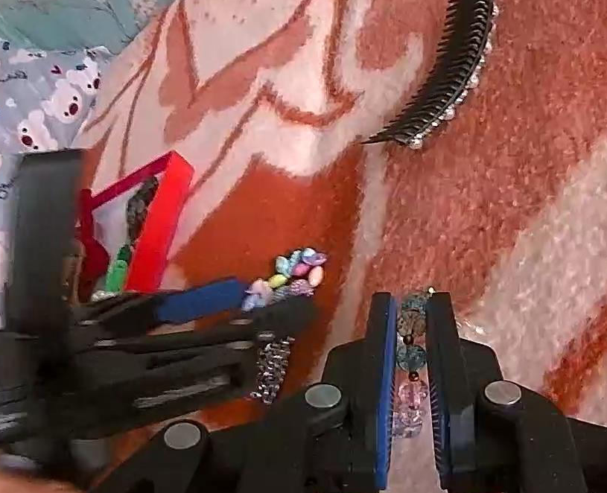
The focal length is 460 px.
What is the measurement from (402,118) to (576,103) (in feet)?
0.339

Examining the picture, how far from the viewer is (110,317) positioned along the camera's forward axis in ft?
0.724

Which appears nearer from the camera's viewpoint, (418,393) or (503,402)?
(503,402)

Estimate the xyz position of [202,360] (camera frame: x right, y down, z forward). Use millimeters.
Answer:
(-38, 42, 164)

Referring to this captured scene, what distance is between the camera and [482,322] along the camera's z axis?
158 millimetres

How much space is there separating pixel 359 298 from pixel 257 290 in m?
0.082

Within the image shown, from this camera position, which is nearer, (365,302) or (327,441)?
(327,441)

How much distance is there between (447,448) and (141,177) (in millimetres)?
408

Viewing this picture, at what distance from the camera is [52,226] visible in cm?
14.6

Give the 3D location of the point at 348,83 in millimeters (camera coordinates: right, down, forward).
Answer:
(31, -121, 327)

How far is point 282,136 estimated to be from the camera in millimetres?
344

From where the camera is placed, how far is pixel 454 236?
0.621 feet

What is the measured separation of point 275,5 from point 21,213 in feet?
1.230

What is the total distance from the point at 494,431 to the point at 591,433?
0.058ft

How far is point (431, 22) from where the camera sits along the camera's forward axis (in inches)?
11.10

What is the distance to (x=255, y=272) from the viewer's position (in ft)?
0.955

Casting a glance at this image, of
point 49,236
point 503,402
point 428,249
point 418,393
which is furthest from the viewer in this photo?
point 428,249

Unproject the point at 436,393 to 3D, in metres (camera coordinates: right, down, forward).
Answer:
(0.023, 0.028, 0.080)

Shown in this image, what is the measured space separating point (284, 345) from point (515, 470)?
194 mm

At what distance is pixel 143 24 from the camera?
59.8 cm

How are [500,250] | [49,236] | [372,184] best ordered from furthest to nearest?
[372,184] > [500,250] > [49,236]

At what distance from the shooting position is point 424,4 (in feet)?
0.960
